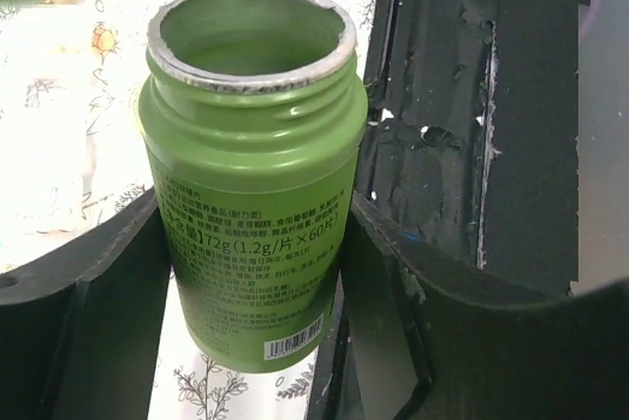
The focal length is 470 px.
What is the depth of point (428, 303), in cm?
6.8
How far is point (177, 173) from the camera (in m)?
0.09
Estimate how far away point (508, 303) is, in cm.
5.9
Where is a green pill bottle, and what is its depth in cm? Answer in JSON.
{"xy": [253, 96], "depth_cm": 7.9}
